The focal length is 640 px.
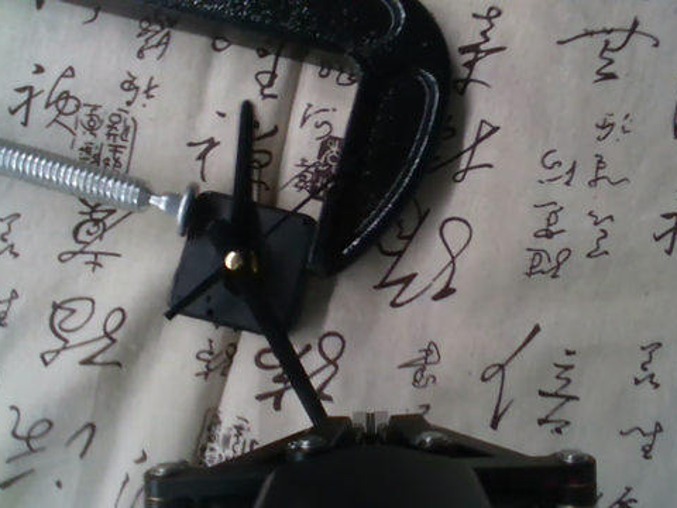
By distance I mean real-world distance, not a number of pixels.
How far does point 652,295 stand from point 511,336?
65 millimetres

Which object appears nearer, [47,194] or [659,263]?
[659,263]

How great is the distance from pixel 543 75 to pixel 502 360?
0.130 meters

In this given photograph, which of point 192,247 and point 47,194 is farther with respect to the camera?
point 47,194

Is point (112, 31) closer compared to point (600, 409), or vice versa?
point (600, 409)

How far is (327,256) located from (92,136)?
4.94 inches

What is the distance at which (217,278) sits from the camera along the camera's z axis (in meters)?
0.261

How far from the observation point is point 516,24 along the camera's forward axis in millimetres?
287

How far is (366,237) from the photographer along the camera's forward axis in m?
0.266

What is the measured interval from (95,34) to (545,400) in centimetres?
26.1

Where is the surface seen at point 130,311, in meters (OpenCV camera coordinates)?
(-0.091, 0.025, 0.287)

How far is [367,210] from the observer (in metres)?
0.268

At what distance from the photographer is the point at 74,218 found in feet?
0.969

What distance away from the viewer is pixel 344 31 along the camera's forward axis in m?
0.280

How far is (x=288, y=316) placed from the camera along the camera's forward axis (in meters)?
0.270

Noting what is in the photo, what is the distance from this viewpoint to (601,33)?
0.932ft

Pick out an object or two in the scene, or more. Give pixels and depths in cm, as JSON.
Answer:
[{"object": "clamp", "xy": [378, 141], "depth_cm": 27.3}, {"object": "cloth", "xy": [632, 212], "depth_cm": 27.5}, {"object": "silver screw", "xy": [48, 167], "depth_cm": 27.3}]

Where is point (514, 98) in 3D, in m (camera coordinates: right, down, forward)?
(0.079, -0.071, 0.284)
